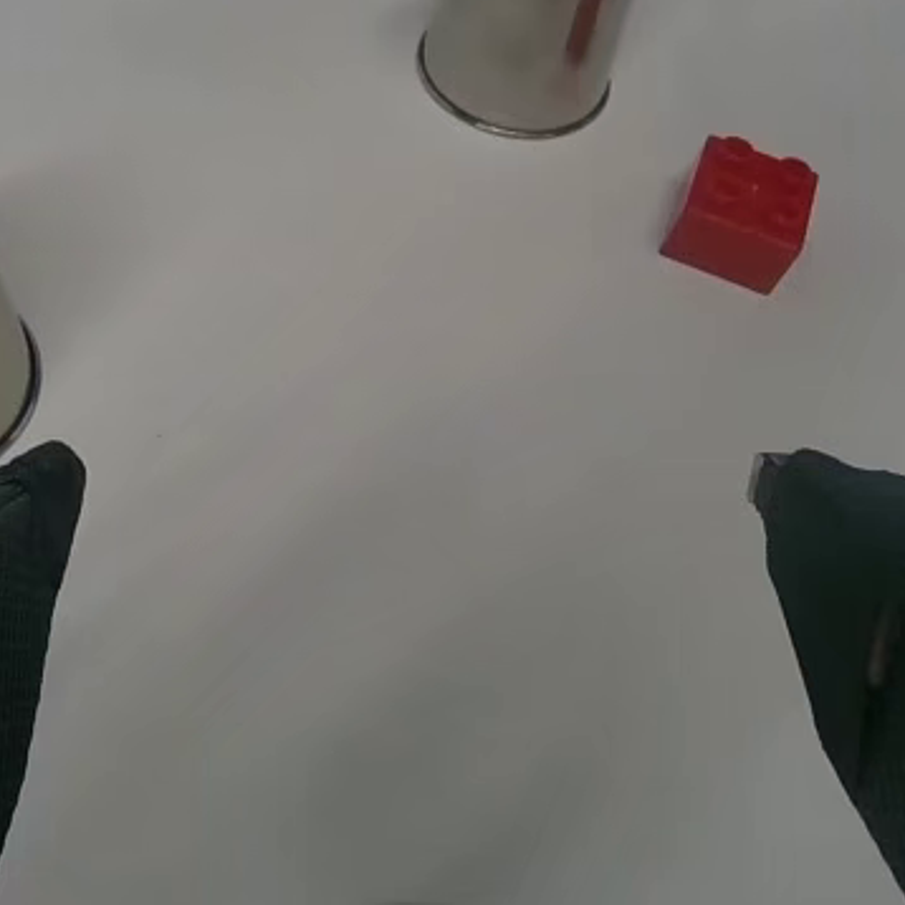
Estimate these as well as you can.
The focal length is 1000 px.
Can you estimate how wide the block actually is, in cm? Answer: 3.2 cm
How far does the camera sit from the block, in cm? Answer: 25.8 cm
